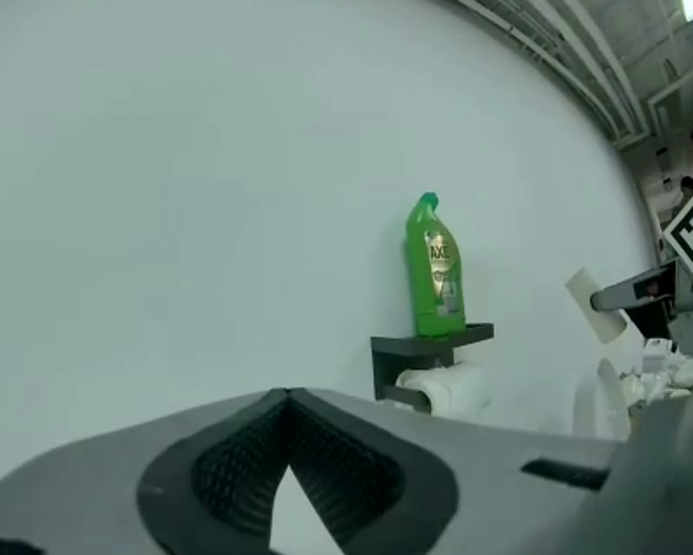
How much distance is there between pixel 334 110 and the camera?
45.2cm

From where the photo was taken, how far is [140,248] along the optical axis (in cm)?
27.3

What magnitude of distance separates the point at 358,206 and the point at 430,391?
11.61 inches

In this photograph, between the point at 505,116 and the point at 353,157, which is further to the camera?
the point at 505,116

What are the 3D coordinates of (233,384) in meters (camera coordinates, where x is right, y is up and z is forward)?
(-0.140, -0.142, 0.305)

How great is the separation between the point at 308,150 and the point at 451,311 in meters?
0.346

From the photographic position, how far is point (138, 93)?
29.0cm

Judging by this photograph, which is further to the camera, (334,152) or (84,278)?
(334,152)

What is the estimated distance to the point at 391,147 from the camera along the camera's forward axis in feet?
1.628

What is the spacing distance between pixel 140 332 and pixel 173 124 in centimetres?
32.2

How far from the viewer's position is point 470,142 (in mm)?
631

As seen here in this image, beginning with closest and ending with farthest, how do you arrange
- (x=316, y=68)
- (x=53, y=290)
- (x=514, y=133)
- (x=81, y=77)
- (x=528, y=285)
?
1. (x=53, y=290)
2. (x=81, y=77)
3. (x=316, y=68)
4. (x=528, y=285)
5. (x=514, y=133)

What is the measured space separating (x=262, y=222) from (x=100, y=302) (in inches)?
9.81

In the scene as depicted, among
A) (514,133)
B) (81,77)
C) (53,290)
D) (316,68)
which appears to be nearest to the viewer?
(53,290)

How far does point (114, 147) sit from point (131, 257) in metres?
0.185

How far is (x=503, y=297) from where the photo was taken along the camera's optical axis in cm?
57.0

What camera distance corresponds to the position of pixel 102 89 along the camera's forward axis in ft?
0.849

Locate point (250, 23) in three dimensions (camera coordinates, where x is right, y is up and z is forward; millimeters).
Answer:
(-185, 579, 414)

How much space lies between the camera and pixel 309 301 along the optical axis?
0.369 metres

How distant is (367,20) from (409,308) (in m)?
0.827

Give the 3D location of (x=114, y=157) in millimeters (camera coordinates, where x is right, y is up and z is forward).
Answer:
(-332, 176, 265)

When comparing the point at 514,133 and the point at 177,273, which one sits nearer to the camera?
the point at 177,273

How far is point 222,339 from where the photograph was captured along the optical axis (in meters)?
0.308
